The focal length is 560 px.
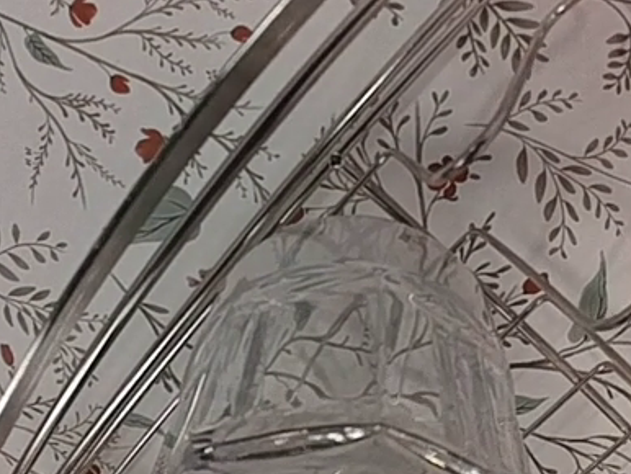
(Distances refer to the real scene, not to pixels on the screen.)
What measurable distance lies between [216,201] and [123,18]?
0.071 metres

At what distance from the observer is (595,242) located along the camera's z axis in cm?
17.3

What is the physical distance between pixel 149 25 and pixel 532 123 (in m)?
0.128

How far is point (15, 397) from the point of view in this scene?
0.201 metres

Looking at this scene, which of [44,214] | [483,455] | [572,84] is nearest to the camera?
[483,455]

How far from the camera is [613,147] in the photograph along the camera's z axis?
16.7 centimetres

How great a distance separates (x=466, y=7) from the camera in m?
0.163

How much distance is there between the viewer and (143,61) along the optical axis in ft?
0.569

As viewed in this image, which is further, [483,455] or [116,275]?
[116,275]

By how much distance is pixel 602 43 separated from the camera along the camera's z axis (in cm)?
16.1

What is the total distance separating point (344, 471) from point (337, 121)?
0.416 feet

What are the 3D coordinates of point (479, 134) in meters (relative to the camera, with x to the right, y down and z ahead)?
(0.052, -0.033, 0.170)

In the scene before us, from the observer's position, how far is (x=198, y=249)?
0.602 feet

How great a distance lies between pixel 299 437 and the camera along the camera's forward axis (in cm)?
6.4

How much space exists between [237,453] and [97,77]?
0.152 metres

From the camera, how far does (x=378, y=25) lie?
166 millimetres

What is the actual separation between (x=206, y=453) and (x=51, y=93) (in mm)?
158

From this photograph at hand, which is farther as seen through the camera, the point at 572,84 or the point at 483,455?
the point at 572,84

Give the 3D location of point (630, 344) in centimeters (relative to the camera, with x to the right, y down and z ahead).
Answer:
(11.5, 3.7, 17.8)

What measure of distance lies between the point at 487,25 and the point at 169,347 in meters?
0.153

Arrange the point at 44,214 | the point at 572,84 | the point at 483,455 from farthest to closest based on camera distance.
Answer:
the point at 44,214 > the point at 572,84 > the point at 483,455

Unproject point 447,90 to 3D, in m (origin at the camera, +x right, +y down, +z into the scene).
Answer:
(0.041, -0.046, 0.168)

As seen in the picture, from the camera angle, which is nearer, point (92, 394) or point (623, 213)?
point (623, 213)
